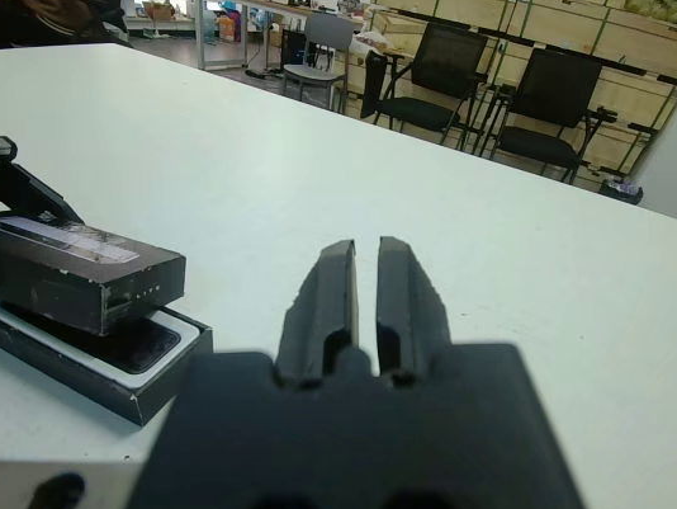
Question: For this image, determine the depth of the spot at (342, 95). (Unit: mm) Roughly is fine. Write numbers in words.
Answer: Two thousand six hundred fifty-seven millimetres.

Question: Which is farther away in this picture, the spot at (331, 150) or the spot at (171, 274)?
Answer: The spot at (331, 150).

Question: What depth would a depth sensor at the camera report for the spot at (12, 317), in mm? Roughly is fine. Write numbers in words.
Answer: One hundred eighty-five millimetres.

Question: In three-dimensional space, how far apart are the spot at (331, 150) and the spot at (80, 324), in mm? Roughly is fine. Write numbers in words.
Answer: Four hundred twenty-five millimetres.

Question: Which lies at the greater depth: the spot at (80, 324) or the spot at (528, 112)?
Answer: The spot at (528, 112).

